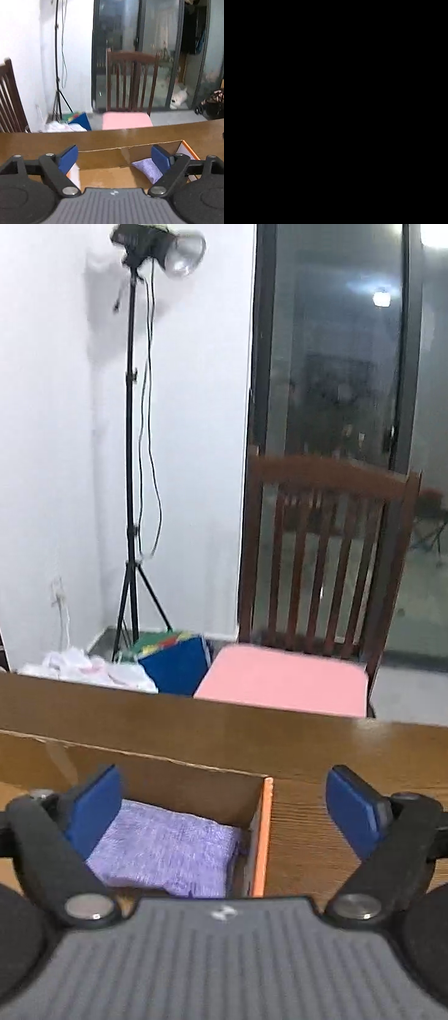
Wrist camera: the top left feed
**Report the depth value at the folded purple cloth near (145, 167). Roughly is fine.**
1 foot

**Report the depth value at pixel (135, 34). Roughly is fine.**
5 feet

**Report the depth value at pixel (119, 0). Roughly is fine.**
5 feet

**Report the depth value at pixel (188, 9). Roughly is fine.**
6 feet

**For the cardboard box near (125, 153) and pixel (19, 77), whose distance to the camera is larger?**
pixel (19, 77)

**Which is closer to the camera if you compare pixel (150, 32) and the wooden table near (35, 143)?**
the wooden table near (35, 143)

